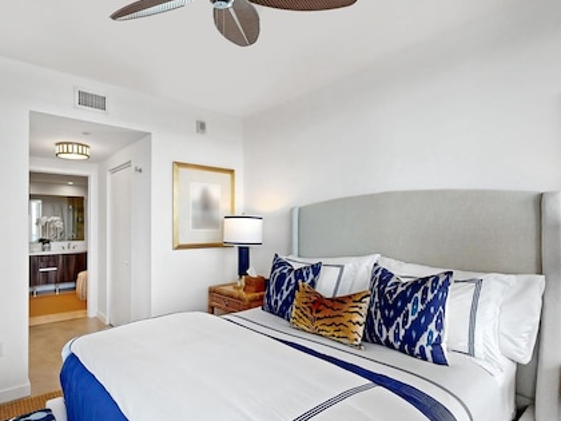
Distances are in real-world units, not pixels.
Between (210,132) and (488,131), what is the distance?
8.25ft

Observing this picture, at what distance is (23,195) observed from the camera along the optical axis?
237 cm

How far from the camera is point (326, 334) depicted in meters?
1.95

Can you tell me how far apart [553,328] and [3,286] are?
3487 millimetres

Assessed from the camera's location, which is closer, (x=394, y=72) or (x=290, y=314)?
(x=290, y=314)

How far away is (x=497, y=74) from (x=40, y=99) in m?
3.26

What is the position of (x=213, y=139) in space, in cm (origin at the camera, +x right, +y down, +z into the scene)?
(-79, -80, 375)

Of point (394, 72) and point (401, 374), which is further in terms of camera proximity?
point (394, 72)

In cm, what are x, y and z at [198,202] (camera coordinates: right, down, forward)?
(-92, -9, 357)

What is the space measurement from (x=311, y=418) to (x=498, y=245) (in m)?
1.63

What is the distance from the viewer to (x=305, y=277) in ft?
7.95

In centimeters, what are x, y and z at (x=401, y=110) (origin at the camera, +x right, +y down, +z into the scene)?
(87, -74, 273)

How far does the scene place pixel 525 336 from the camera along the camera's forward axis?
1.87 m

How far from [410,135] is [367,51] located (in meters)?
0.71

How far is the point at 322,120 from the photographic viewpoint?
323 cm

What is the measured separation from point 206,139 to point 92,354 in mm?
2665

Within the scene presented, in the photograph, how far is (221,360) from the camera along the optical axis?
1.45 metres

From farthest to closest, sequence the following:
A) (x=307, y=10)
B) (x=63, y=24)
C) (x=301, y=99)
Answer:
(x=301, y=99)
(x=63, y=24)
(x=307, y=10)

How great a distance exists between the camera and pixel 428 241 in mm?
2416

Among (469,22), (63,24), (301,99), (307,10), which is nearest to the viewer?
(307,10)

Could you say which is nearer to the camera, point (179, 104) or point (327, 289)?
point (327, 289)

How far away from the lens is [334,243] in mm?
2937

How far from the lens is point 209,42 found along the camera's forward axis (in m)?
2.39
